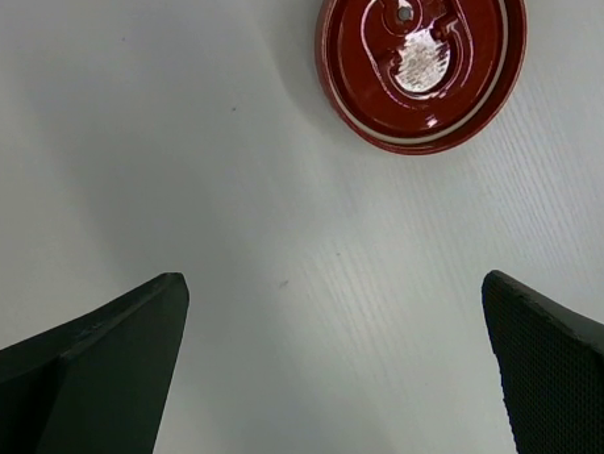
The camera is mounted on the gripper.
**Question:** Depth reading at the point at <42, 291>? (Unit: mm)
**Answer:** 305

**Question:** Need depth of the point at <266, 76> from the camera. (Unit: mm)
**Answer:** 293

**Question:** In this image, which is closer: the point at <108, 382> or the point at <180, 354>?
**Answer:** point at <108, 382>

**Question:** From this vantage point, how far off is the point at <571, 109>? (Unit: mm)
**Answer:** 307

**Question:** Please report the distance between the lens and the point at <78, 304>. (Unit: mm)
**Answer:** 307

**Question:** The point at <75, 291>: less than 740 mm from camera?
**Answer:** yes

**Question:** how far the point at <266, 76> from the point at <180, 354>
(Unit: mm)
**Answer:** 173

